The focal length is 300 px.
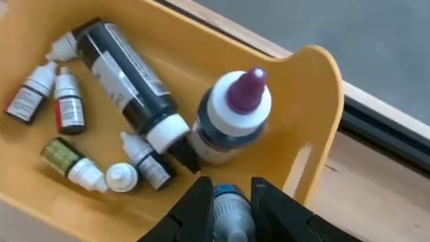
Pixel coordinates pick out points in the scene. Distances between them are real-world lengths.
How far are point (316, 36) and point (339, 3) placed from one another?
0.220 m

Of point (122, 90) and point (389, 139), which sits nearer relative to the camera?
point (122, 90)

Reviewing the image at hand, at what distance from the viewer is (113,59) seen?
0.641 ft

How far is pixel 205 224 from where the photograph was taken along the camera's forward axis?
69 mm

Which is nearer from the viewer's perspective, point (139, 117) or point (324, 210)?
point (139, 117)

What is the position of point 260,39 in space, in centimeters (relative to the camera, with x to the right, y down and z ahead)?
(3.8, -6.8, 25.5)

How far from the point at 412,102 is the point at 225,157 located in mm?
1406

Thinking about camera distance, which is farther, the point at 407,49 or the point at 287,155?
the point at 407,49

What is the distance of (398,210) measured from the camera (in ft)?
0.758

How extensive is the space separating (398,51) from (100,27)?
4.900 feet

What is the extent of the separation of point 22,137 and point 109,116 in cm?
6.1

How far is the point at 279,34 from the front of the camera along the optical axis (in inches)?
51.18

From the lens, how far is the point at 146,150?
19.7cm

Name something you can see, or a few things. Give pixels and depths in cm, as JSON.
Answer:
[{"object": "small blue-labelled food coloring bottle", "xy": [230, 224], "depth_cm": 8.5}]

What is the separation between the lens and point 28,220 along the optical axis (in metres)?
0.193

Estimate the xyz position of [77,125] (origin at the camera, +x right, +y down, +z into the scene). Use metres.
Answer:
(-0.092, 0.003, 0.196)

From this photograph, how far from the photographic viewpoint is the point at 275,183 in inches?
7.16

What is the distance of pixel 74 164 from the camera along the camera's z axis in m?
0.189
